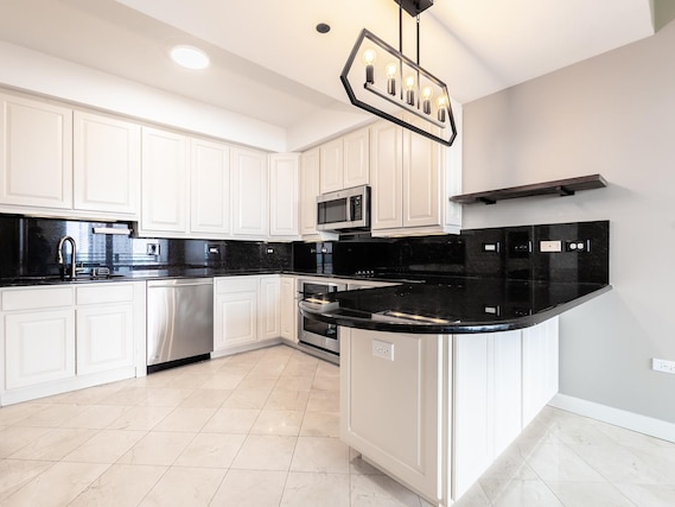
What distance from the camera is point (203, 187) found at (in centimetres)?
348

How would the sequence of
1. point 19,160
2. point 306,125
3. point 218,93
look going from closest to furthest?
1. point 19,160
2. point 218,93
3. point 306,125

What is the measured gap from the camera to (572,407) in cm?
232

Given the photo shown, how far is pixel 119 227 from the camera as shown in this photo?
3130mm

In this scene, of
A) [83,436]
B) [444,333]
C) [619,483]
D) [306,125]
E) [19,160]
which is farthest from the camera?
[306,125]

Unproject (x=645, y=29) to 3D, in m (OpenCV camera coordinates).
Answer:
(1.84, -1.34, 1.97)

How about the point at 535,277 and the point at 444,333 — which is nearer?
the point at 444,333

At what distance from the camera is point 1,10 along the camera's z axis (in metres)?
1.98

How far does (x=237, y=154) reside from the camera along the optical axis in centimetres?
375

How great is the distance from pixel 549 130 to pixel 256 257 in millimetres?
3330

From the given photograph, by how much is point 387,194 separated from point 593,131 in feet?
5.10

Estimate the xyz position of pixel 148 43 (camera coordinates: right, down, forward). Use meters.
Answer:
(-1.42, -1.58, 2.34)

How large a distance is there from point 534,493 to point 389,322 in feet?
4.22

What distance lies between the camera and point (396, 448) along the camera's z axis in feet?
4.63

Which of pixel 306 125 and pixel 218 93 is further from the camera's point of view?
pixel 306 125

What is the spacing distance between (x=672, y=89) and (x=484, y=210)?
1.24 metres

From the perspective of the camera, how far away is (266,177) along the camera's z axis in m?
4.03

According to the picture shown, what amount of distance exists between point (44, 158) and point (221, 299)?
1.92m

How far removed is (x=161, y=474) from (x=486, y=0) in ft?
9.64

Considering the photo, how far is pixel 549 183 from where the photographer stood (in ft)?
6.93

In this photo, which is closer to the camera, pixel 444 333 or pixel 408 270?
pixel 444 333

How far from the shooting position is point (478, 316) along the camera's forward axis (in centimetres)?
110

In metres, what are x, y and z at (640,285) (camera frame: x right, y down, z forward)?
(1.90, 0.20, 2.08)
